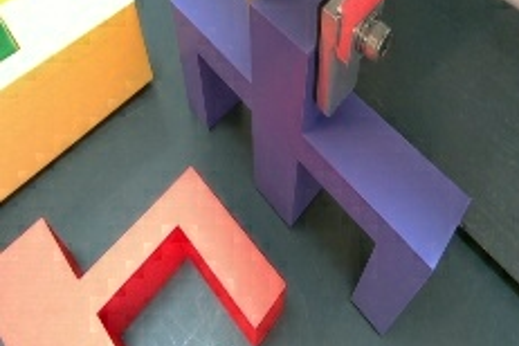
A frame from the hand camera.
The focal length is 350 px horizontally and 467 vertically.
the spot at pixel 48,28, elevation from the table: 52 millimetres.
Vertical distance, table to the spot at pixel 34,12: 52 millimetres.
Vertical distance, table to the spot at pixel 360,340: 0 millimetres.
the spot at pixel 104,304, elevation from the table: 29 millimetres.
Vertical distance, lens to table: 185 millimetres.
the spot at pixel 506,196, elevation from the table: 27 millimetres.
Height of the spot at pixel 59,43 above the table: 54 millimetres.
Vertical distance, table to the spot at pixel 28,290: 30 millimetres.
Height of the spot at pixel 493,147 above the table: 36 millimetres.
